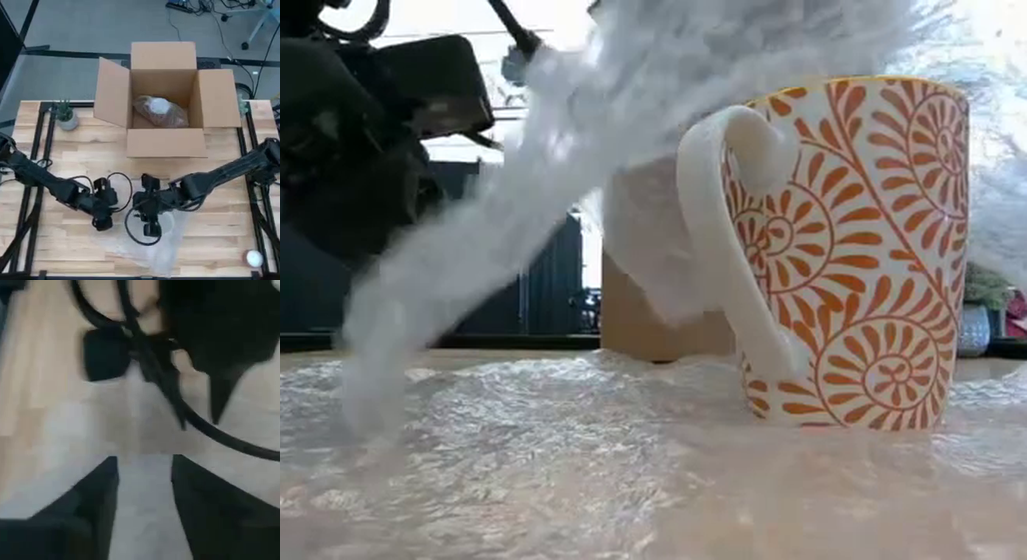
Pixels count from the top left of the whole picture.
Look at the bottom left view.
Test item: indicate whether the bubble wrap near (x=144, y=506) is located left or right of the gripper.
(A) right
(B) left
A
What distance separates the bubble wrap near (x=144, y=506) from the camera?
(A) 45.5cm
(B) 27.6cm
B
